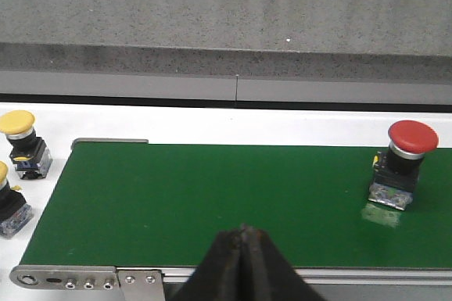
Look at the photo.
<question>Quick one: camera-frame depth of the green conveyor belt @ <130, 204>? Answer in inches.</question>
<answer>13.5in.</answer>
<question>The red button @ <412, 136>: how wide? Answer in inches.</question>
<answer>1.5in.</answer>
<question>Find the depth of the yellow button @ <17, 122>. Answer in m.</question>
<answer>0.414m.</answer>
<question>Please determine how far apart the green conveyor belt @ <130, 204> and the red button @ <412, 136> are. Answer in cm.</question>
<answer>25.0cm.</answer>
